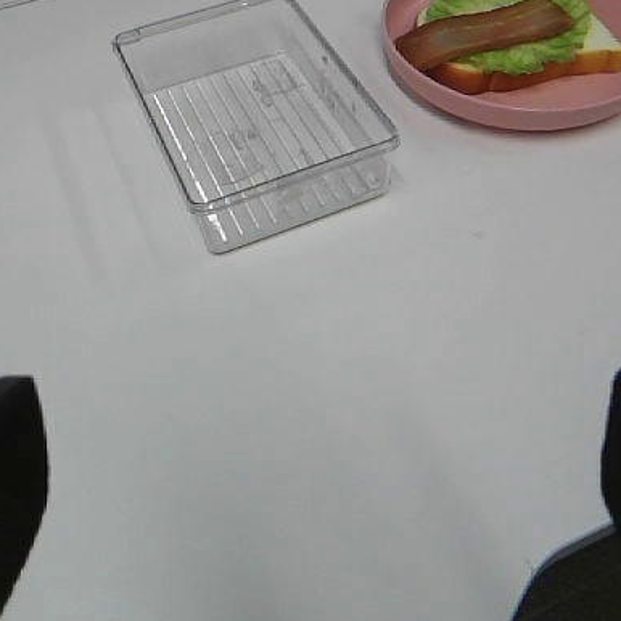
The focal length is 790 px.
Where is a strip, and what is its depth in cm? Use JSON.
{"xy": [443, 41], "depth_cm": 56.3}
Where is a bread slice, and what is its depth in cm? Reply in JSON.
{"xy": [604, 53], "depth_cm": 56.2}
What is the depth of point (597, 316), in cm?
43.7
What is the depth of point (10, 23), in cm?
66.6
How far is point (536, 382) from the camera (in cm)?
41.1
